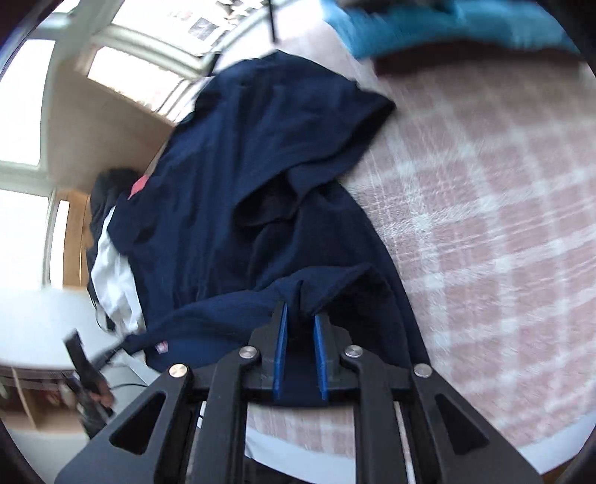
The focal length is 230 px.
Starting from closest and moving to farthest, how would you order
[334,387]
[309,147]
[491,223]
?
[334,387] → [491,223] → [309,147]

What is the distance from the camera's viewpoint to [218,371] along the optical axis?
66 millimetres

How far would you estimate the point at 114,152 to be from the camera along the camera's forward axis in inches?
18.75

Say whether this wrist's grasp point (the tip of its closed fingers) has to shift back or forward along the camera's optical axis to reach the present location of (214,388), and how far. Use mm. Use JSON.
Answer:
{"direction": "back", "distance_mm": 71}

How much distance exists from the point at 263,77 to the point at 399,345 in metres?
0.330

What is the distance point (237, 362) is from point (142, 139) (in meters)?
0.652

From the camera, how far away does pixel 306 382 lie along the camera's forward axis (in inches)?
6.74

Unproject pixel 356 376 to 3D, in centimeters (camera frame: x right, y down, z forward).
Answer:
(2.0, 4.4, 6.8)

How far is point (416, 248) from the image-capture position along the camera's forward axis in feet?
0.516

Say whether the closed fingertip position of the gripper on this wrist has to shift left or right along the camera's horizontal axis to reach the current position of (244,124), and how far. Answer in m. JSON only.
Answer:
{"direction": "left", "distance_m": 0.069}

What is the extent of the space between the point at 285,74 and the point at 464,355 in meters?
0.350

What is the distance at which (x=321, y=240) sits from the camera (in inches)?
7.21

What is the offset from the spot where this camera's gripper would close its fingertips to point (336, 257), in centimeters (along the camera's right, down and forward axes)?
(2.8, -2.8, 4.9)

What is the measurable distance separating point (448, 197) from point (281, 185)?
144 mm

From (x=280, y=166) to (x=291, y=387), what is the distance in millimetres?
198

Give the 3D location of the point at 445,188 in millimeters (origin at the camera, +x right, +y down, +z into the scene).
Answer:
(112, -44, 146)

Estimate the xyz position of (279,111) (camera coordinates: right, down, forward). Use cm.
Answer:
(-2.1, -15.1, 22.5)

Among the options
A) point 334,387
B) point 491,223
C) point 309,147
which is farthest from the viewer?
point 309,147

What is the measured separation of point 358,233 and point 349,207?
0.023m

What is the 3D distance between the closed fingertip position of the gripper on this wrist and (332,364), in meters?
0.056

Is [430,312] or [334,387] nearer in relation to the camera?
[334,387]

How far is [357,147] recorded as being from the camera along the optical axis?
0.189 metres

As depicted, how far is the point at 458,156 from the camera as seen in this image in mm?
138

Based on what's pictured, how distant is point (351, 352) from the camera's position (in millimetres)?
77

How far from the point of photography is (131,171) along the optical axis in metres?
0.555

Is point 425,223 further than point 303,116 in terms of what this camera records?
No
